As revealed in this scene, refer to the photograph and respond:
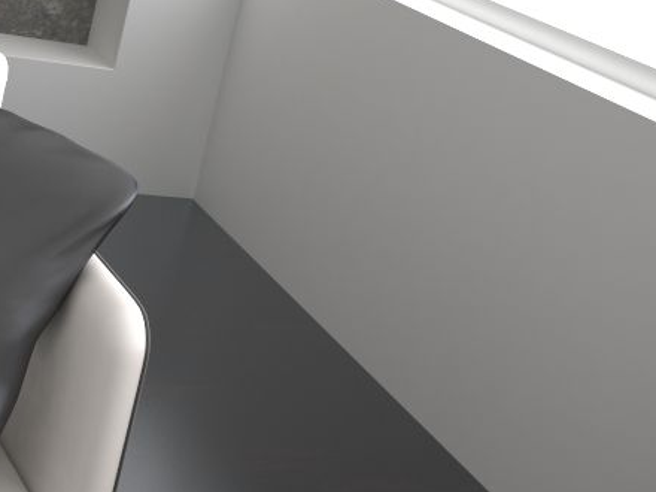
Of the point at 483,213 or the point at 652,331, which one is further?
the point at 483,213

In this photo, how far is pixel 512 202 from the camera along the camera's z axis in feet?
9.25

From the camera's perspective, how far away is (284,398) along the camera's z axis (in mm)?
3015

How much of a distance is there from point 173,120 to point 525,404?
1.76 metres

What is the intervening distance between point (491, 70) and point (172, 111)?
145 cm

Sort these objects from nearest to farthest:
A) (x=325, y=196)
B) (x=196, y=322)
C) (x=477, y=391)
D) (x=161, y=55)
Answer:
(x=477, y=391) → (x=196, y=322) → (x=325, y=196) → (x=161, y=55)

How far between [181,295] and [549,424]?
44.7 inches

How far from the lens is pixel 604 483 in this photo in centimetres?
254

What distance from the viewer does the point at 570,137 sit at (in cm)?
267

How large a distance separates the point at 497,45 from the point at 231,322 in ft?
3.25

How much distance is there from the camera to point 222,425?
9.25 ft

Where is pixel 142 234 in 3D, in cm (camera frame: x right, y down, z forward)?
(-53, -4, 380)

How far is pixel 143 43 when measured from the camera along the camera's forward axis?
3.95m

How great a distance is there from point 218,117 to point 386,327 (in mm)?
1181

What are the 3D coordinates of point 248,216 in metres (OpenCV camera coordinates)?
(-0.23, -0.09, 3.89)

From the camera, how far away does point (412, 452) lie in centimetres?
293

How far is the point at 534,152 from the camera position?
2764 millimetres

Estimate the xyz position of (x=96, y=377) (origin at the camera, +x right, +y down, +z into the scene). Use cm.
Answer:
(-27, 15, 155)

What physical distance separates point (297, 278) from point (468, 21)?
2.84 ft

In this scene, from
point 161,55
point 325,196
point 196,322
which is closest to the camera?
point 196,322

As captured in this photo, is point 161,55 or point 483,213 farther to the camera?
point 161,55

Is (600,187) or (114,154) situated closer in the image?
(600,187)

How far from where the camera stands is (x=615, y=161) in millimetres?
2551
